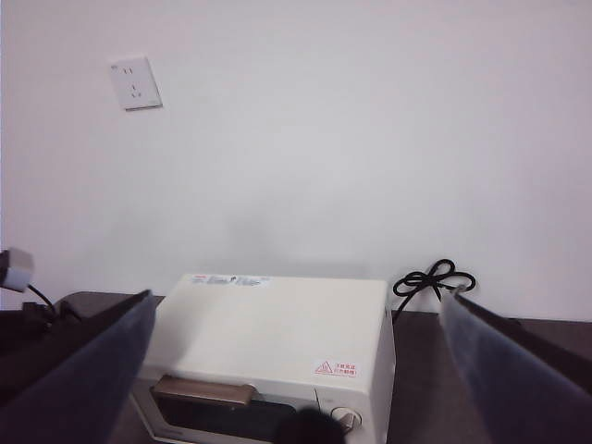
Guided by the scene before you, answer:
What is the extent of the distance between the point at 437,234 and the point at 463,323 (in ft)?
2.28

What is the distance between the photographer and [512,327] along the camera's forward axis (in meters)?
0.09

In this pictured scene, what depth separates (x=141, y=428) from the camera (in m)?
0.66

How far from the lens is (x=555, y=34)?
58.2cm

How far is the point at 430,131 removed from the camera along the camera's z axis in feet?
2.26

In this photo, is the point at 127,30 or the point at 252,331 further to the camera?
the point at 127,30

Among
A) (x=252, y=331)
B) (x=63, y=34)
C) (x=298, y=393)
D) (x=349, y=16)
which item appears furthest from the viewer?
(x=63, y=34)

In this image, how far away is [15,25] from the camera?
80.6 cm

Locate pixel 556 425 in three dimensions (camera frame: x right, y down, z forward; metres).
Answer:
(0.044, 0.036, 0.073)

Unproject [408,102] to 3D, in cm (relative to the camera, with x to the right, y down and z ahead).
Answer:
(17.0, -19.2, 67.8)

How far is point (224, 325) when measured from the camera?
2.014 feet

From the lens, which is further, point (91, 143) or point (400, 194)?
point (91, 143)

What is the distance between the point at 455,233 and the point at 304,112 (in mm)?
349

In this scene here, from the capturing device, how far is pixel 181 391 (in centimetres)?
53.3

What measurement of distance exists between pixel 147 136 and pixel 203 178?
0.454ft

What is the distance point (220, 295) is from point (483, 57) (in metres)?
0.54

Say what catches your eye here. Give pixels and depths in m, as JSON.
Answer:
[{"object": "oven", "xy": [277, 342], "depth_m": 0.562}]

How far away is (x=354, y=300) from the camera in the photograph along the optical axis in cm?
61.4
